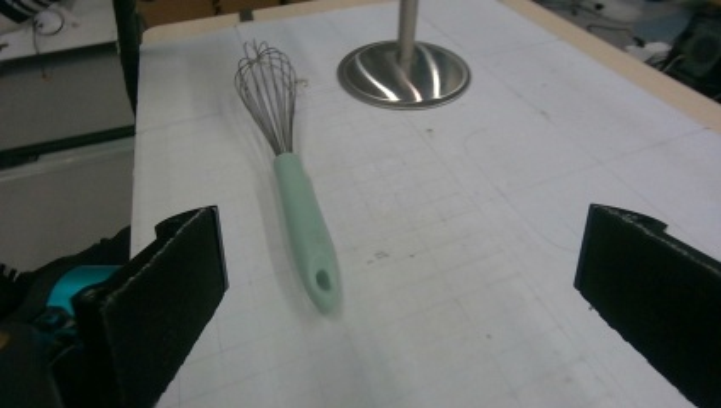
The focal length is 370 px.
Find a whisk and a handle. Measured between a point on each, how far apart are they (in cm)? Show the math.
Whisk: pixel (266, 72), depth ≈ 42.0 cm
Handle: pixel (312, 243), depth ≈ 23.5 cm
Offset across the image ≈ 19.1 cm
Depth offset = 42.0 - 23.5 = 18.5 cm
Straight-line distance = √(offset across the image² + depth offset²) = √(19.1² + 18.5²) = 26.6 cm
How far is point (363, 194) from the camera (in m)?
0.291
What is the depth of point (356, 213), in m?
0.278
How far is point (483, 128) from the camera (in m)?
0.346
